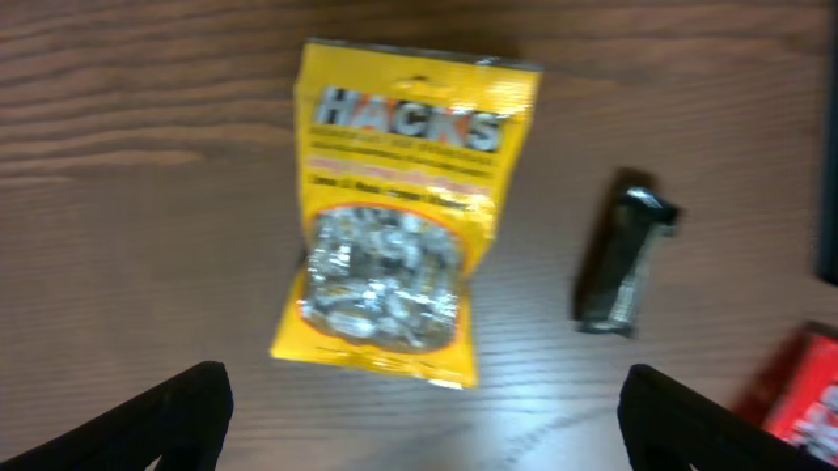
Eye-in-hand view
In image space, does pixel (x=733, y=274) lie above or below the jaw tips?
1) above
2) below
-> 1) above
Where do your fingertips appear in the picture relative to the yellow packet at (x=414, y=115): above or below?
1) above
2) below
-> 2) below
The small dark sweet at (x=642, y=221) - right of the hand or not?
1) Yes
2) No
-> 1) Yes
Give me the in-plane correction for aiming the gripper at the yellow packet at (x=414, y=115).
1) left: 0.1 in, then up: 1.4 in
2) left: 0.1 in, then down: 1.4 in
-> 1) left: 0.1 in, then up: 1.4 in
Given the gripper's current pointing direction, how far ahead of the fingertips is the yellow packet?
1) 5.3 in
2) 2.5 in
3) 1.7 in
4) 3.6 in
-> 1) 5.3 in
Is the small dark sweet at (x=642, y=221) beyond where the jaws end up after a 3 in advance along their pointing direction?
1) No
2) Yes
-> 2) Yes
